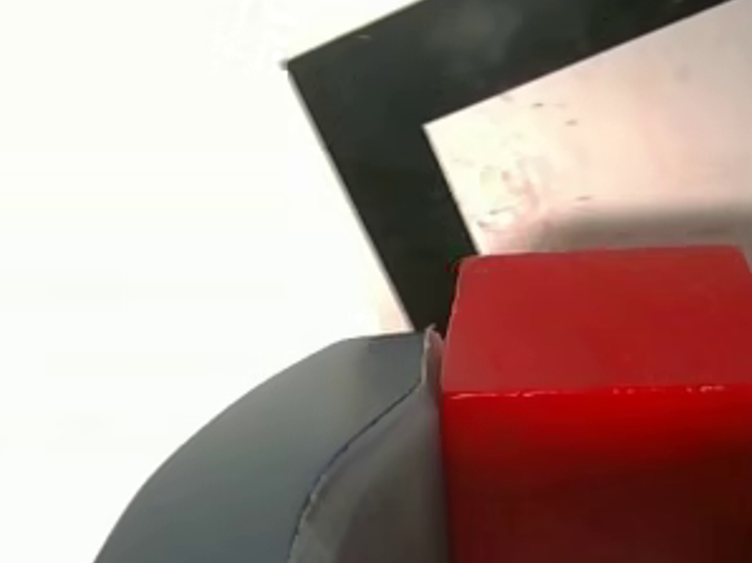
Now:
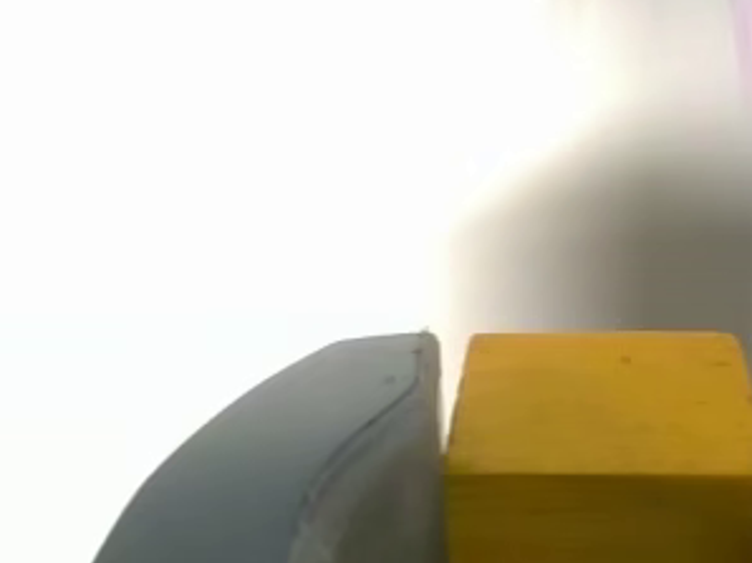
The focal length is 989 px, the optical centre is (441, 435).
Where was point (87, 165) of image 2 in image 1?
out of view
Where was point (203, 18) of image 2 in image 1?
out of view
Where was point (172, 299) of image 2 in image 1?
out of view
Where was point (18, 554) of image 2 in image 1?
out of view
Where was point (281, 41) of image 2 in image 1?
out of view
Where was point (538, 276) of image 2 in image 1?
out of view
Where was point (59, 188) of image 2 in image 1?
out of view
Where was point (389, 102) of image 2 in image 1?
out of view
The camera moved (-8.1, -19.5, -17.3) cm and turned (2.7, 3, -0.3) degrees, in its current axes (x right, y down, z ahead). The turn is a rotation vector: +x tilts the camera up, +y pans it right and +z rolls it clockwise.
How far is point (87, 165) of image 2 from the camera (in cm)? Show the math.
Match in image 1: out of view, so can't triangulate
Estimated depth ~ 23.3 cm
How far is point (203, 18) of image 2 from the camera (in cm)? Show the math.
Match in image 1: out of view, so can't triangulate
Estimated depth ~ 21.3 cm
